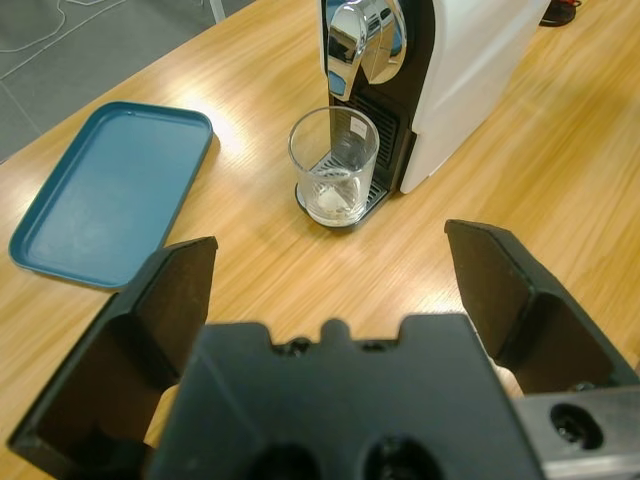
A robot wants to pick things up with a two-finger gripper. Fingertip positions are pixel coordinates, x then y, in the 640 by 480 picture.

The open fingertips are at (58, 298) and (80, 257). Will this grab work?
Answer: Yes

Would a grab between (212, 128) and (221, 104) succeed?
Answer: No

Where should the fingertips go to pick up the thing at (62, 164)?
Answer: [[171, 195], [195, 200]]

